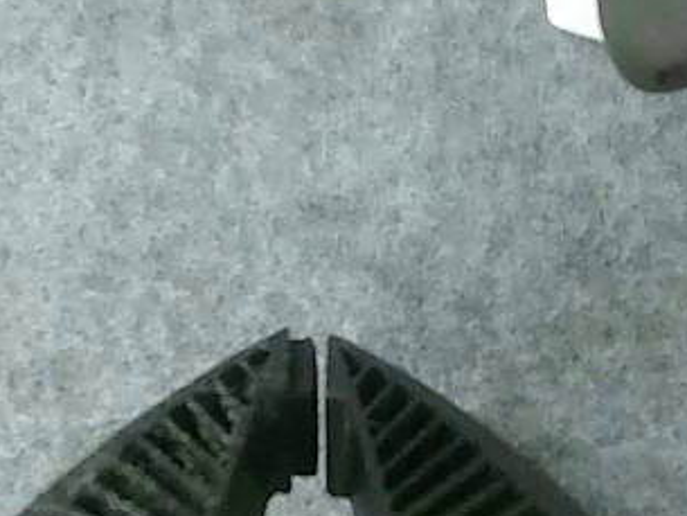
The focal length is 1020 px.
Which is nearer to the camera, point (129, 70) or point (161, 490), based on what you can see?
point (161, 490)

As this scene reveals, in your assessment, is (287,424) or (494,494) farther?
(287,424)

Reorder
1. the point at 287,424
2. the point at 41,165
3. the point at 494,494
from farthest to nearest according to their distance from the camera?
the point at 41,165
the point at 287,424
the point at 494,494

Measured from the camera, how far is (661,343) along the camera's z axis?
5.01 inches

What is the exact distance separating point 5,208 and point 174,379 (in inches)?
1.33

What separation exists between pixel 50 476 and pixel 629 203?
85mm

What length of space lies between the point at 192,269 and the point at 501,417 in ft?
0.15

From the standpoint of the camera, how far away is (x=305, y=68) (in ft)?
0.45

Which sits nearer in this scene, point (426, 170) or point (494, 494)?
point (494, 494)

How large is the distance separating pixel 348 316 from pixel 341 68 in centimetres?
3.3

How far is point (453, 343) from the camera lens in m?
0.13

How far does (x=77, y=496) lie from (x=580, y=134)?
0.244ft

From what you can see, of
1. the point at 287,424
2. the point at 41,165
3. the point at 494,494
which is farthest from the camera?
the point at 41,165

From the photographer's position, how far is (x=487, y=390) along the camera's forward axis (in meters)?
0.13

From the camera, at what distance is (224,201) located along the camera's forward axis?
138 millimetres

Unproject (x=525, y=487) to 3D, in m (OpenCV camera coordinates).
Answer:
(0.018, 0.022, 0.100)

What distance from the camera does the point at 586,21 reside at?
12.9 centimetres

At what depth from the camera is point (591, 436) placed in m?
0.13

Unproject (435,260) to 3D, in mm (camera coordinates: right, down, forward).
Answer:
(12, 0, 133)

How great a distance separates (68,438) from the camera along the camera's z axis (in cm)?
14.1

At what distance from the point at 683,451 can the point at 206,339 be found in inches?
2.48

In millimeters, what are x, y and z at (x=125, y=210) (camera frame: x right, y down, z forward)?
(-30, -6, 140)

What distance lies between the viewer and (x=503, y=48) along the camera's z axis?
13.2 cm
